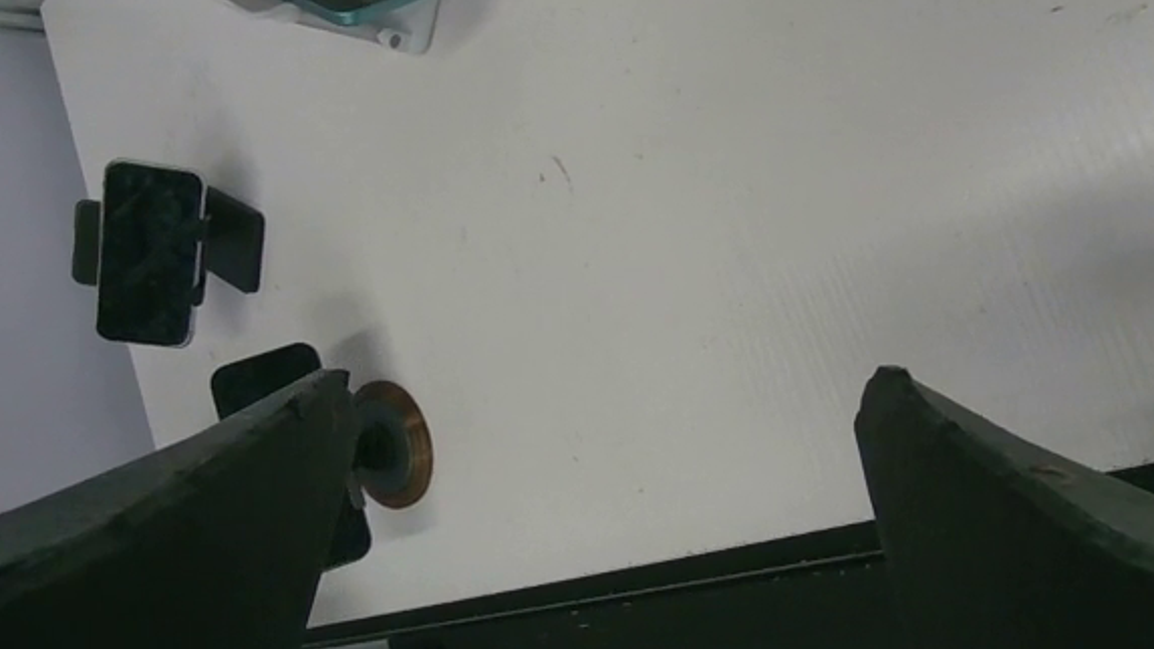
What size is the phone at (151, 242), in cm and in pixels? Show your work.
Real span ≈ 14.0 cm
Edge pixels: (145, 342), (157, 165)
Span in pixels = √((157 - 145)² + (342 - 165)²) = 177 px
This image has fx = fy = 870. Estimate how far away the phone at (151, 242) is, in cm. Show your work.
Distance = focal length × real span / span in pixels = 870 × 14.0 / 177 = 68.8 cm
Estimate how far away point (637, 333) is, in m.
0.49
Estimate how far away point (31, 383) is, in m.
0.84
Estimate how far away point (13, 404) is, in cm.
82.8
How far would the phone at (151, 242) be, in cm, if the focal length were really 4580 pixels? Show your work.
Distance = focal length × real span / span in pixels = 4580 × 14.0 / 177 = 362.3 cm
